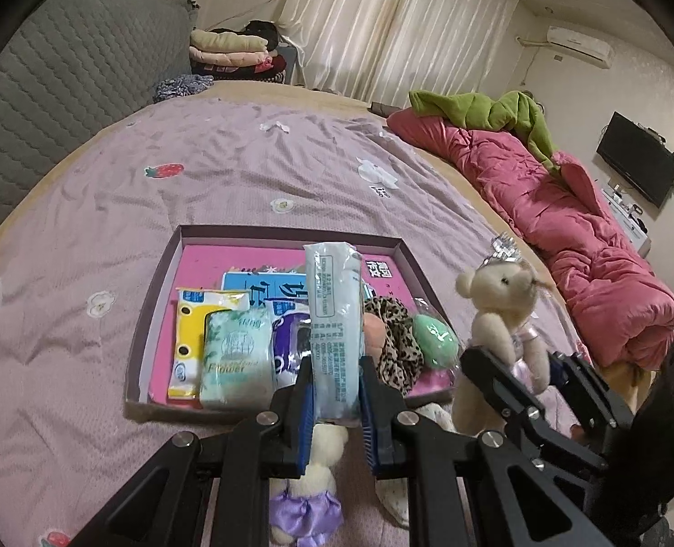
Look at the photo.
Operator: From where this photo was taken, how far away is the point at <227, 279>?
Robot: about 29.1 cm
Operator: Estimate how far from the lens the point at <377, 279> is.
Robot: about 35.1 cm
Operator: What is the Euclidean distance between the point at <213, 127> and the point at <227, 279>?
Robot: about 48.4 cm
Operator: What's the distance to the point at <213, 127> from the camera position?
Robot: about 55.9 cm
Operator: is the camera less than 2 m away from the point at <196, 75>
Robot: yes
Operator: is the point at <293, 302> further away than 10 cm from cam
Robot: yes
